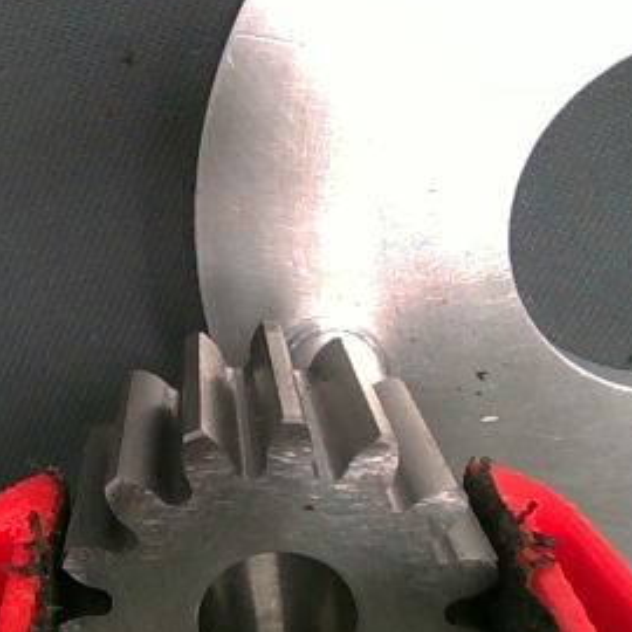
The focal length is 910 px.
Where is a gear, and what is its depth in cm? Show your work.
Position in the image: (277, 532)
Opposite edges: (66, 552), (495, 565)
Size in pixels = √((495 − 66)² + (565 − 552)²) = 429 px
Physical size ≈ 3.9 cm
Depth = focal length × physical size / size in pixels = 910 × 3.9 / 429 = 8.3 cm
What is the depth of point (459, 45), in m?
0.119
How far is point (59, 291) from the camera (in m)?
0.139
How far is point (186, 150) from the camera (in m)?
0.130
